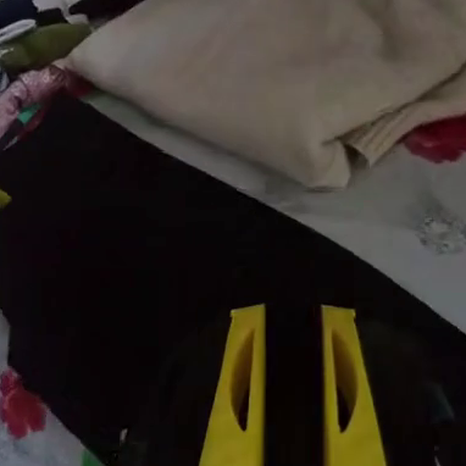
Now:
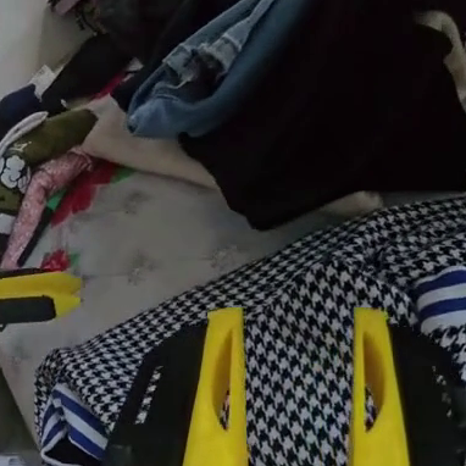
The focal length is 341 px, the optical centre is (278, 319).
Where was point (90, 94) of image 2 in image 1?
[112, 14]
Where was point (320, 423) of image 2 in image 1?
hidden
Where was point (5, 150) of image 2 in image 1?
out of view
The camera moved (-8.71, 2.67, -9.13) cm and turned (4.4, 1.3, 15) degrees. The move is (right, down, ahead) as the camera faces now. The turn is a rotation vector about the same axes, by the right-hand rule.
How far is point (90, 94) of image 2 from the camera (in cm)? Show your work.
In image 1: (112, 14)
Lens distortion: too large to triangulate
Depth ≈ 68.1 cm
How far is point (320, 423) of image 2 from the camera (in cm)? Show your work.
In image 1: hidden, so can't triangulate
Depth ≈ 24.8 cm
